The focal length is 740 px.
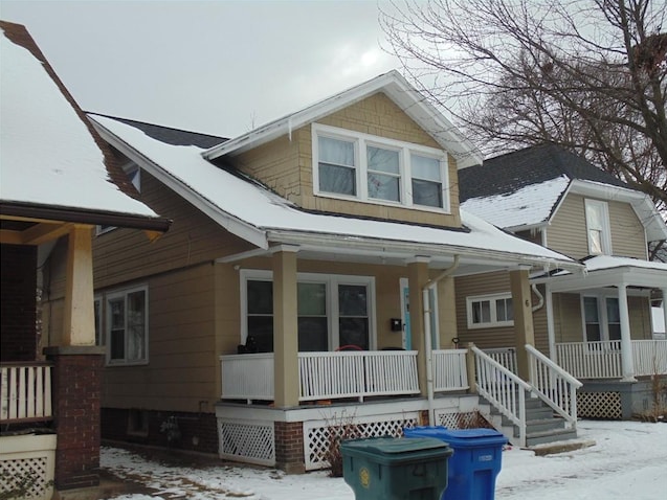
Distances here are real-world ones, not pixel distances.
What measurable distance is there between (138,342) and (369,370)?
5.12 metres

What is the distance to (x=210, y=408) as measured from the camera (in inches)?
481

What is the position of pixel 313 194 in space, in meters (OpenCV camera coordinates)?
(-0.34, -0.95, 12.55)

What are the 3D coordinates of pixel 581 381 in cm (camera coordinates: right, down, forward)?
(606, 321, 1803)

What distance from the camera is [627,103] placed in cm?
857

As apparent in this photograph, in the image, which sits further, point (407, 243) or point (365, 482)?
point (407, 243)

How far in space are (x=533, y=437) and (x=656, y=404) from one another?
578 centimetres

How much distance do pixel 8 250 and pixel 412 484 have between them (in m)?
7.48

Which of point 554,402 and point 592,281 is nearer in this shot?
point 554,402

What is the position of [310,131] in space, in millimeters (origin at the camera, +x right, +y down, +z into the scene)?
(-399, -2058, 12789)

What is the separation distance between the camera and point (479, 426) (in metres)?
13.2

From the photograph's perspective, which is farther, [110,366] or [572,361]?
[572,361]

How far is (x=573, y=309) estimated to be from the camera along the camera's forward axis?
19.7 meters

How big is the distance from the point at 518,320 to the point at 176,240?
6.79 meters

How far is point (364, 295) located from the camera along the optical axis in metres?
14.5

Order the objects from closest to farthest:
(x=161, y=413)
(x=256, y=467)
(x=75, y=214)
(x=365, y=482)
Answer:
(x=365, y=482)
(x=75, y=214)
(x=256, y=467)
(x=161, y=413)

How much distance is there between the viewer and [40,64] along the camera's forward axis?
1160 centimetres

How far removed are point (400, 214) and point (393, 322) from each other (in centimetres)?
229

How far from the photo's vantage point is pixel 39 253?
506 inches

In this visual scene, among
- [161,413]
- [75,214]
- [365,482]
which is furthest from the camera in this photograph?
[161,413]

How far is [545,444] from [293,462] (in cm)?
472

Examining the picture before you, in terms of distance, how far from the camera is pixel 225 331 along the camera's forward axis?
12298 millimetres

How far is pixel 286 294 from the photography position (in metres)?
10.9
